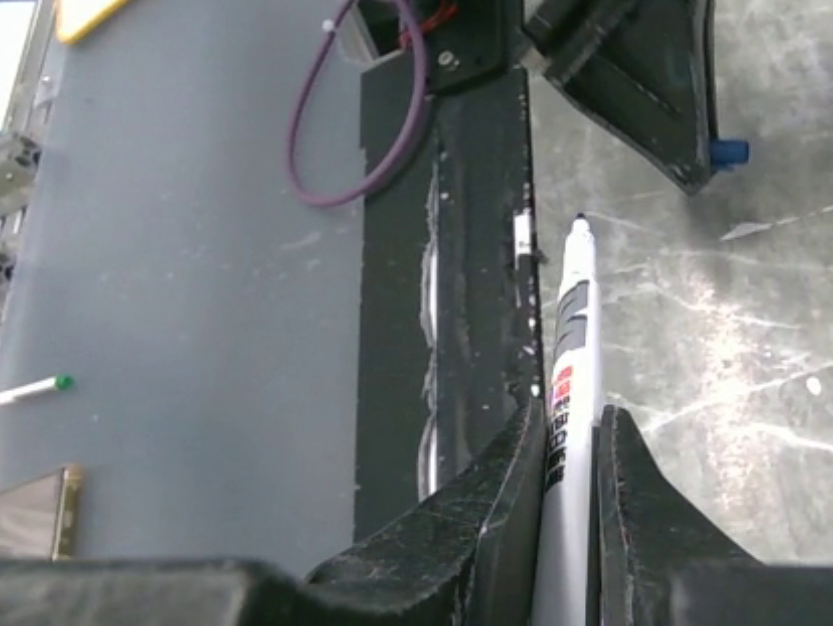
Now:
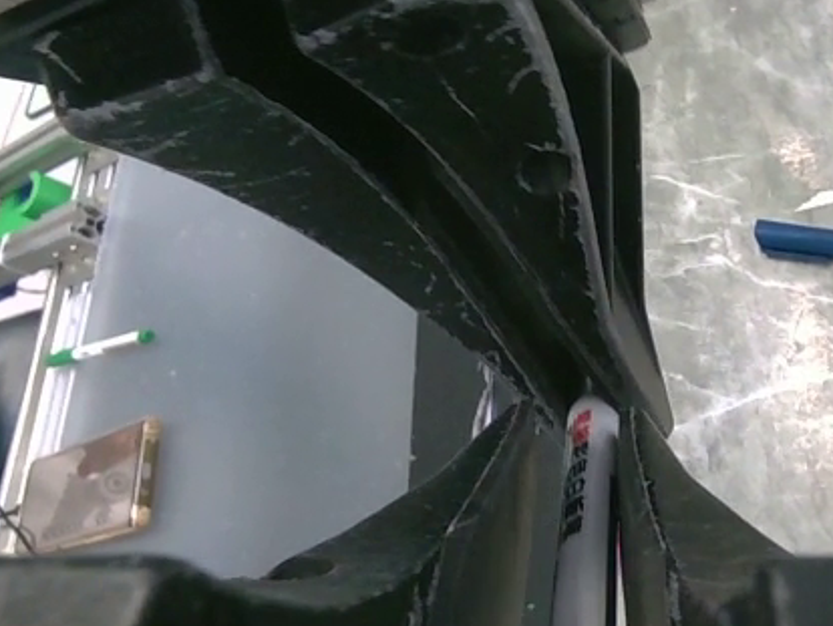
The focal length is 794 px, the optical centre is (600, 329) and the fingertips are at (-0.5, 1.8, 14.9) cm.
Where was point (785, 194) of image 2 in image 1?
[708, 226]
